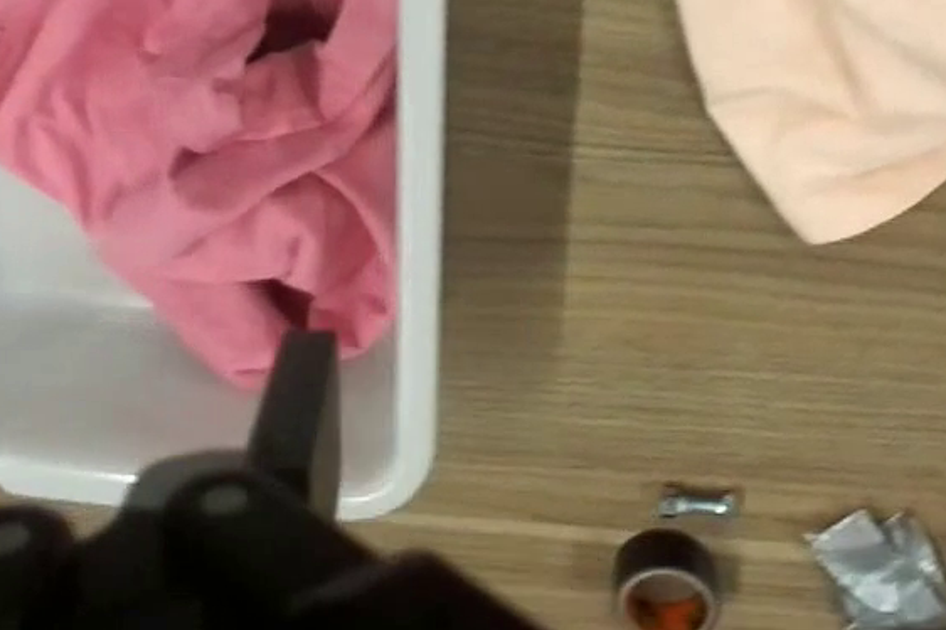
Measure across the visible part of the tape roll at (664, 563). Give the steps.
True size ~ 4.9 cm
Opposite edges: (613, 585), (719, 585)
Size in the image = 719 - 613 = 106 px
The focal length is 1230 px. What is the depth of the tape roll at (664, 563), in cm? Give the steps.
Depth = focal length * true size / size in the image = 1230 * 4.9 / 106 = 56.9 cm
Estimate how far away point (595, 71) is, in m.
0.497
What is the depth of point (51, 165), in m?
0.517
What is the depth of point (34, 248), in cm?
58.4
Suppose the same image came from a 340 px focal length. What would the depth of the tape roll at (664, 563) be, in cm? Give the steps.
Depth = focal length * true size / size in the image = 340 * 4.9 / 106 = 15.7 cm
